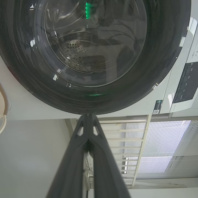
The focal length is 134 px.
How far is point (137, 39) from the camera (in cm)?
35.8
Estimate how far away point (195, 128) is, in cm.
155.2
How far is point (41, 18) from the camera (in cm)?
36.9
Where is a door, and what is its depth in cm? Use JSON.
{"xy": [22, 80], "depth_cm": 40.5}
